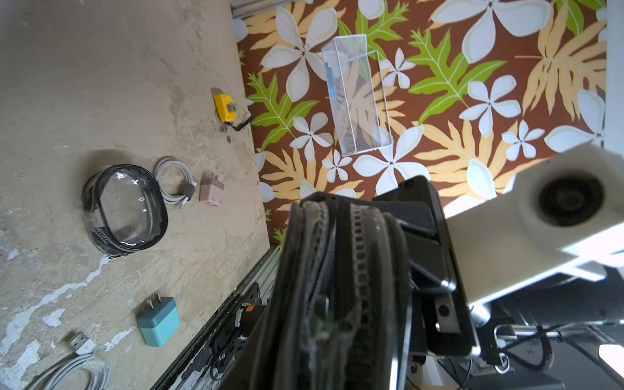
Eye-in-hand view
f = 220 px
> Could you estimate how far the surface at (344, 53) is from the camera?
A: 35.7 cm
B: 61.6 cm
B
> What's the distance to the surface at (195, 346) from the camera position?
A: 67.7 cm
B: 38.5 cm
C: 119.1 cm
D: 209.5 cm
B
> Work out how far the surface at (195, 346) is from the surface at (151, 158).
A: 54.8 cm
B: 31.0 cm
B
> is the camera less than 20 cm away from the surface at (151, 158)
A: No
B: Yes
A
